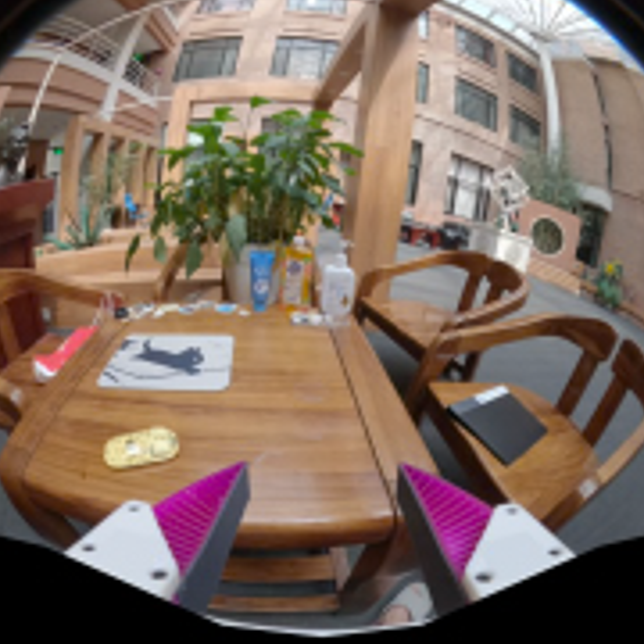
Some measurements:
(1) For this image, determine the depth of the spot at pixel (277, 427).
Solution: Approximately 42.9cm.
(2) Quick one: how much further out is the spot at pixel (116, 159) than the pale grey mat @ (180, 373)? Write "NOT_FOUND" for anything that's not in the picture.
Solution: Approximately 426.6cm.
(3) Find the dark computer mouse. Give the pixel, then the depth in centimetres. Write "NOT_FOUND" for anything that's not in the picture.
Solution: NOT_FOUND
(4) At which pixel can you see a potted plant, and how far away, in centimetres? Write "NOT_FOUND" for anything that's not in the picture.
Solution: (252, 191), 120.2cm
